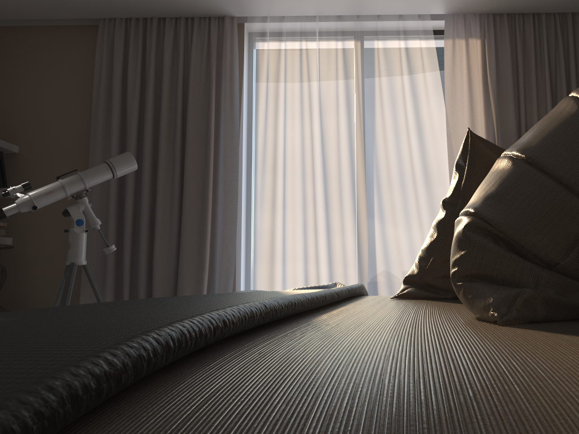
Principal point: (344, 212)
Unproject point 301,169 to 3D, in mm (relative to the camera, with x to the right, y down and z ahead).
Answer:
(-299, -297, 3451)

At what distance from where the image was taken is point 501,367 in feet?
1.18

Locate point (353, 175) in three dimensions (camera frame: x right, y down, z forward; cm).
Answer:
(7, -25, 344)

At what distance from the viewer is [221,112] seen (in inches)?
136

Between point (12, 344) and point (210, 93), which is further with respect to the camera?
point (210, 93)

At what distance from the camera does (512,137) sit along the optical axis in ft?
11.1

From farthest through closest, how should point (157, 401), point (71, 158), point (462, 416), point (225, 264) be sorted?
point (71, 158) > point (225, 264) > point (157, 401) > point (462, 416)

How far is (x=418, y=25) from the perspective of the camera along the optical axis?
3.56 metres

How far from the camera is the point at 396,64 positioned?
3517 millimetres

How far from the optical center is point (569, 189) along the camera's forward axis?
68 cm

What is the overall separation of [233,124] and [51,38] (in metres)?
1.54

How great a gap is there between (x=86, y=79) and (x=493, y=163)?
136 inches

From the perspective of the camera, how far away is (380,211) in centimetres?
343

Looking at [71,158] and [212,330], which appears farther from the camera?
[71,158]

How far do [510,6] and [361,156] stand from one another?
1469 mm

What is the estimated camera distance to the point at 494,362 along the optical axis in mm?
374

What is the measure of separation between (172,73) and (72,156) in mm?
931

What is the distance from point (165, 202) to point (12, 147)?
1199 millimetres

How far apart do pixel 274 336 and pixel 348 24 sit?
133 inches

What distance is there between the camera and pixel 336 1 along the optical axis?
3.36 meters

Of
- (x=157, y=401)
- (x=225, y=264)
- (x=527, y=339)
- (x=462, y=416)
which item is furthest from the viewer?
(x=225, y=264)

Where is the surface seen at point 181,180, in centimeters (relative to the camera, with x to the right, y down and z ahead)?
(-111, -21, 338)

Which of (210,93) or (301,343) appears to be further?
(210,93)
